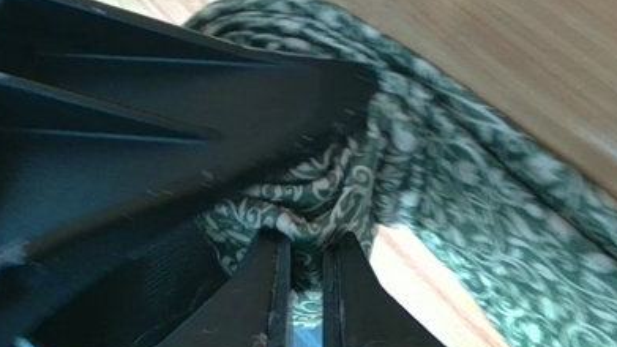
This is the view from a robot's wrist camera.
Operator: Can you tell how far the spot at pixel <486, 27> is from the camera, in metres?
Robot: roughly 0.11 metres
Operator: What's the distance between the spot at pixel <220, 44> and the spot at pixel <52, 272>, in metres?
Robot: roughly 0.05 metres
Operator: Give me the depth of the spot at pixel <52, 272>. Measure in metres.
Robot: roughly 0.12 metres
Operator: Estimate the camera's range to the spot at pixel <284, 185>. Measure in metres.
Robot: roughly 0.13 metres
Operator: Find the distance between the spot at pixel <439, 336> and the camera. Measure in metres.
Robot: roughly 0.22 metres
